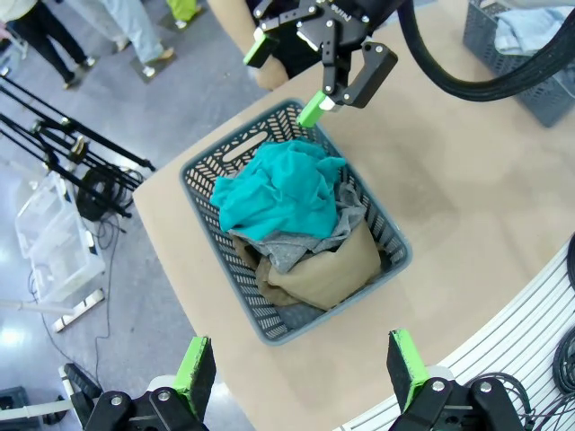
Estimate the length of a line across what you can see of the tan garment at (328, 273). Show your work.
Physical span ≈ 13.8 cm
Edge pixels: (289, 293), (377, 249)
Span in the image = √((377 - 289)² + (293 - 249)²) = 98 px
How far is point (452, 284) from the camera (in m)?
0.47
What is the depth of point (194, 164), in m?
0.49
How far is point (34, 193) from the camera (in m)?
1.79
